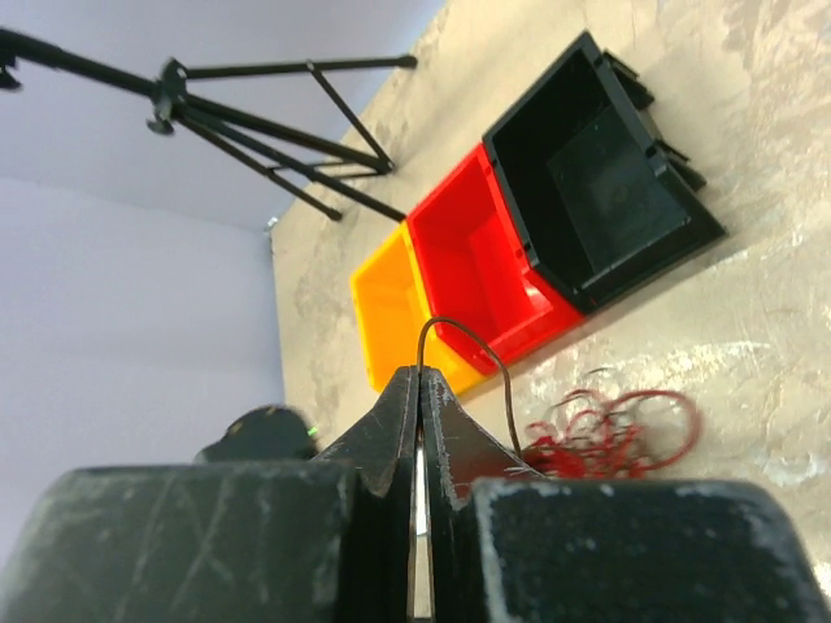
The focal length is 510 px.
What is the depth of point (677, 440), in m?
0.376
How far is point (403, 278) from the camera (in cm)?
62.0
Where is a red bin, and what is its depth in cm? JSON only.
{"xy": [465, 240], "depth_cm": 56.3}
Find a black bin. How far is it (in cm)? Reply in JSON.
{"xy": [607, 210], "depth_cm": 43.4}
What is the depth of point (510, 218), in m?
0.420
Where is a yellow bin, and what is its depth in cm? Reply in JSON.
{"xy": [387, 286], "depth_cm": 62.6}
